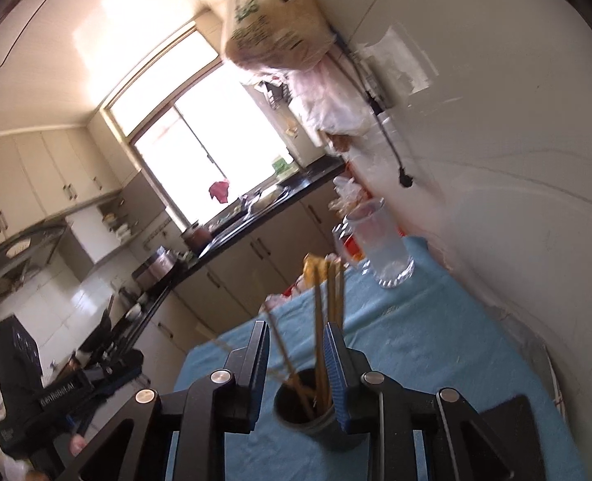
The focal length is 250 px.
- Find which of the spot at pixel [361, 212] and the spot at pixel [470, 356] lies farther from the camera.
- Of the spot at pixel [361, 212] and the spot at pixel [470, 356], the one sitting further away is the spot at pixel [361, 212].
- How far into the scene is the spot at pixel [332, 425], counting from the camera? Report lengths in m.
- Looking through the camera, the spot at pixel [332, 425] is about 0.2m away.
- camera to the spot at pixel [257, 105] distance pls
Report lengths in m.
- Seen from the camera, the spot at pixel [257, 105] lies at a depth of 1.8m.
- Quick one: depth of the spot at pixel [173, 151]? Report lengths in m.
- From the viewpoint of this photo, the spot at pixel [173, 151] is 1.9m away.
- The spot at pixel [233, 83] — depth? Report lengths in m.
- The range from the camera to the spot at pixel [233, 83] is 1.8m.
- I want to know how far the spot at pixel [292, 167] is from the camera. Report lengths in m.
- In camera coordinates, the spot at pixel [292, 167] has a depth of 1.9m.
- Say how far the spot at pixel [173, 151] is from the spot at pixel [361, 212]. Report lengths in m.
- As the crow flies, the spot at pixel [173, 151] to the spot at pixel [361, 212] is 2.0m.
